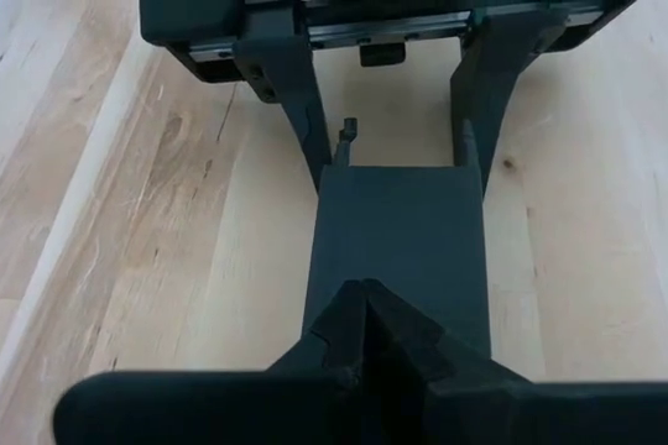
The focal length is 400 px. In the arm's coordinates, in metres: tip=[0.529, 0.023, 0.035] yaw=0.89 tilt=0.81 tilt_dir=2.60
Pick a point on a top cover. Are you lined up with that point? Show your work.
Top cover: pixel (402, 266)
Where the gripper would land if lowered straight down: (368, 324)
Error right in the picture ≈ 0.012 m
Error up in the picture ≈ 0.009 m
Picture right, in the arm's axes = (cos(yaw), sin(yaw)) = (cos(0.89), sin(0.89)) = (0.629, 0.777)
Picture up, in the arm's axes = (-sin(yaw), cos(yaw)) = (-0.777, 0.629)
Move = error right × picture right + error up × picture up = 0.012 × (0.629, 0.777) + 0.009 × (-0.777, 0.629) = (0.001, 0.015) m
New position = tip + move = (0.529, 0.023) + (0.001, 0.015) = (0.530, 0.038) m
Length of the move = √(0.001² + 0.015²) = 0.015 m
Lined up (within 0.02 m)? 0.015 < 0.02, so yes
